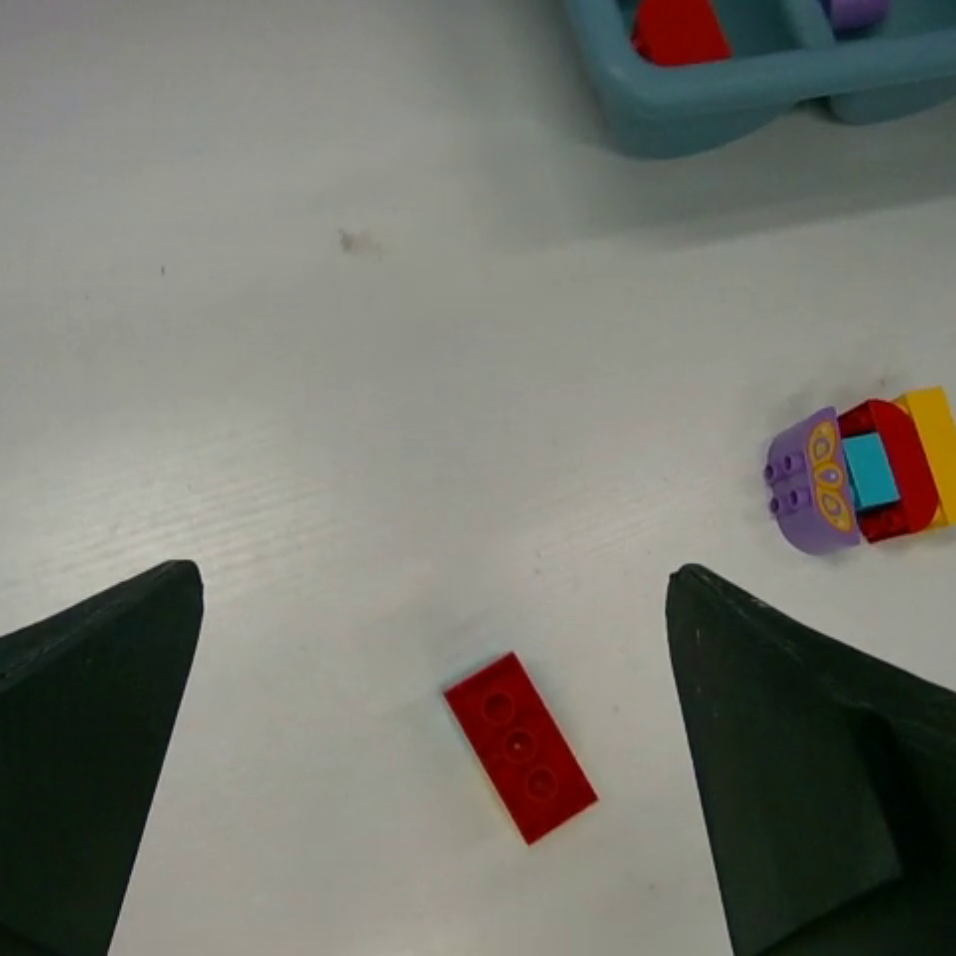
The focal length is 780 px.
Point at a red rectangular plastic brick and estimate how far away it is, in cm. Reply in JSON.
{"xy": [506, 721], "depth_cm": 28.9}
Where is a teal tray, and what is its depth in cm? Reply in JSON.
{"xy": [935, 48], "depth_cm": 32.3}
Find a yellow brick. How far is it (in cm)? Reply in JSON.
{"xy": [927, 407], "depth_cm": 35.2}
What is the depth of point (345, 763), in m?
0.32
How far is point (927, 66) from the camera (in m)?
0.32
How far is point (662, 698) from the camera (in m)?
0.34
